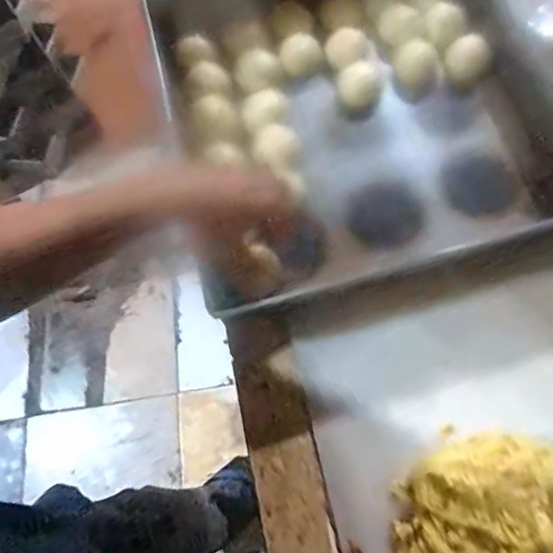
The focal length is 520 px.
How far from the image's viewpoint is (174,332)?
58.85 inches

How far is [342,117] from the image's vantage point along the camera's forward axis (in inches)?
23.61

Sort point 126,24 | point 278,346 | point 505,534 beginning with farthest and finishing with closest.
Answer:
point 126,24 → point 278,346 → point 505,534

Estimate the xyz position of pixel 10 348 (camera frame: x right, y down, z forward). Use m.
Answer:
(-0.754, 0.201, 1.542)

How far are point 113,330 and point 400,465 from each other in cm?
115.5

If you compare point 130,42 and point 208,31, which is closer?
point 208,31

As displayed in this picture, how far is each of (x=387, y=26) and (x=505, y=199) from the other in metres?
0.27

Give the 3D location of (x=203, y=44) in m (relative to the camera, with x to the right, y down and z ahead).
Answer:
(-0.089, -0.283, 0.626)

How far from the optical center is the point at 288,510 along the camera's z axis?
0.48m

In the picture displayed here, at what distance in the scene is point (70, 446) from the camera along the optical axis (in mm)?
1445

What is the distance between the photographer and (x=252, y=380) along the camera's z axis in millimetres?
525

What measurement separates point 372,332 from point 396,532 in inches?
7.22

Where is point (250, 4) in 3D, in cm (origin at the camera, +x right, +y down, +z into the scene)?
(-3.3, -34.6, 64.6)

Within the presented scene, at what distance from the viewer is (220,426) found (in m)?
1.39

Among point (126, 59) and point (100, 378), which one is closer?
point (100, 378)

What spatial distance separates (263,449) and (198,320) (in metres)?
1.01

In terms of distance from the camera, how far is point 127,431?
1438 millimetres

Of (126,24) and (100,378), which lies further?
(126,24)

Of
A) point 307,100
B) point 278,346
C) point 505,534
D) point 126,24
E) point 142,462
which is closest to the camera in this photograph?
point 505,534

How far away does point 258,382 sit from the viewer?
1.718 feet

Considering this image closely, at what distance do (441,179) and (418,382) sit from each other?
0.24 metres

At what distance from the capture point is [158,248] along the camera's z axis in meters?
1.55

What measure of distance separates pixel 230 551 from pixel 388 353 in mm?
909
